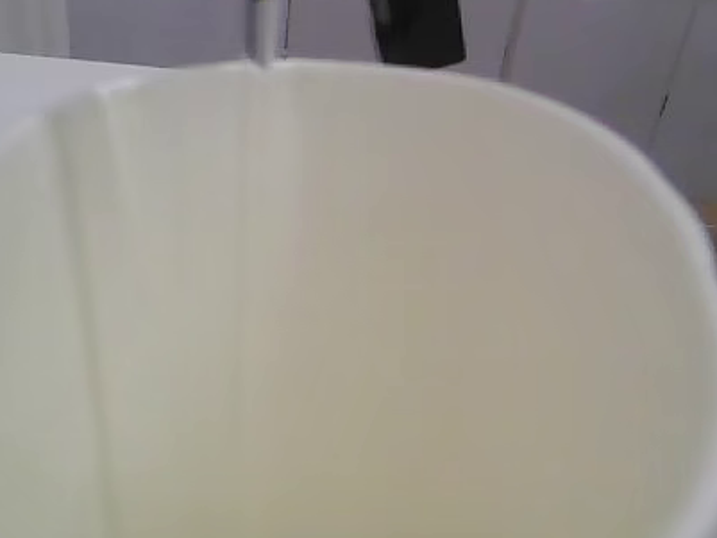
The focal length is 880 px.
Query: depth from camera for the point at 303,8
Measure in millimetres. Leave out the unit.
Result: 1616
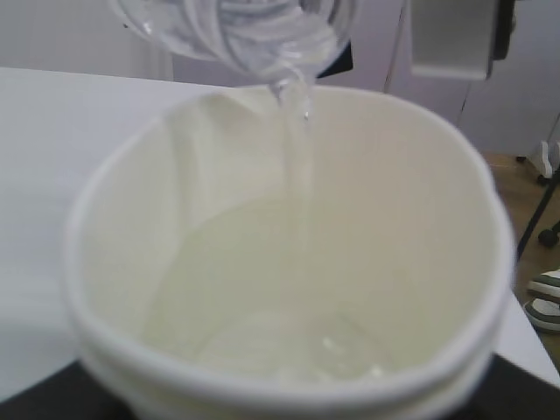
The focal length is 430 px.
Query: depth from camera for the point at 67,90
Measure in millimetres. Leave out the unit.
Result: 414
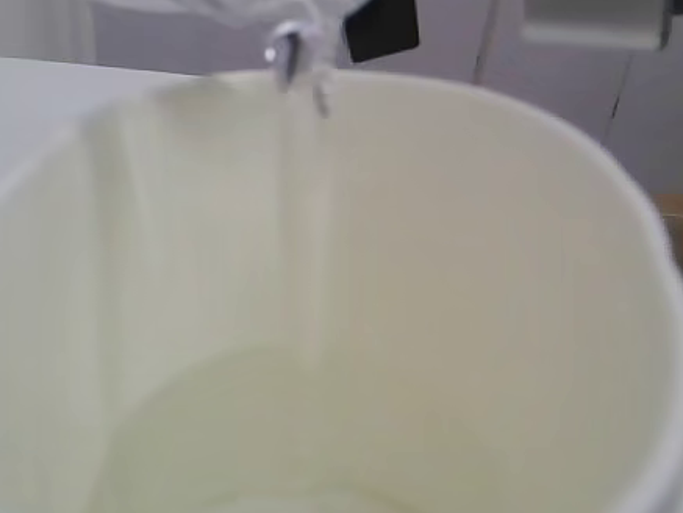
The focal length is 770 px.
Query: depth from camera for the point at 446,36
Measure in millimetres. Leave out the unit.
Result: 1673
